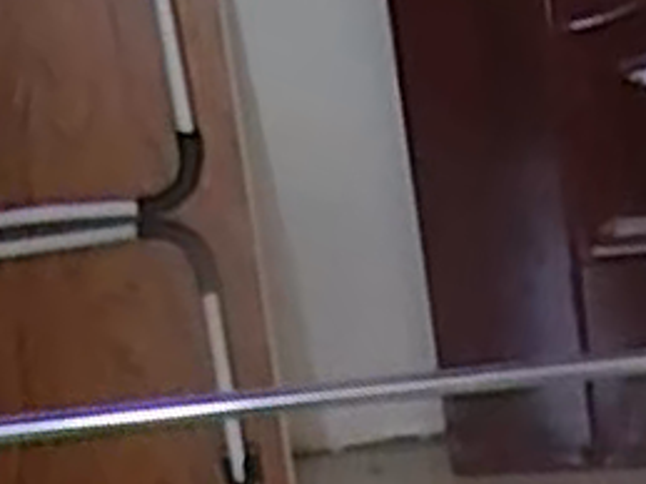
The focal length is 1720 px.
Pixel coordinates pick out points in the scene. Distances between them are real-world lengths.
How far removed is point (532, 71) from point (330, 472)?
50.1cm

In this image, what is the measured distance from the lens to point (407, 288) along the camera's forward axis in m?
1.75

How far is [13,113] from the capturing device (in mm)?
1789

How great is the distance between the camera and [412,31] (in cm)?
170.1

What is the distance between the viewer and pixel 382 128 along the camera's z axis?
1.73 meters

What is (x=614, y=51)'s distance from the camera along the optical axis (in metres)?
1.60

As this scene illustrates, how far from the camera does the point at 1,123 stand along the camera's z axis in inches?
70.63

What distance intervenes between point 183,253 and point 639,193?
47.1 cm

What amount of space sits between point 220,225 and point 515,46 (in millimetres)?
352

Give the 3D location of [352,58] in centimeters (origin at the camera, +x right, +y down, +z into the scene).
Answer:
(3.0, -18.2, 172.2)

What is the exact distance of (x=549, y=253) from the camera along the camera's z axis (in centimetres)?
177.5

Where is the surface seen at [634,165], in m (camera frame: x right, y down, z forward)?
(0.300, -0.074, 1.648)

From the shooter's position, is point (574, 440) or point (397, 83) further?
point (574, 440)

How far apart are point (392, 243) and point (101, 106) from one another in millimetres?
327

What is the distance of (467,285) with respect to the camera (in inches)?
69.92

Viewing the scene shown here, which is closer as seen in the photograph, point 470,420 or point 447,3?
point 447,3

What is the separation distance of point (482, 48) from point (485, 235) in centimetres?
19.4

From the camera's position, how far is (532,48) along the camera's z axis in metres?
1.72

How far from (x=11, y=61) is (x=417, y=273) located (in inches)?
18.22

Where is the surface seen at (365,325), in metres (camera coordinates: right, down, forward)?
(0.043, 0.085, 1.757)
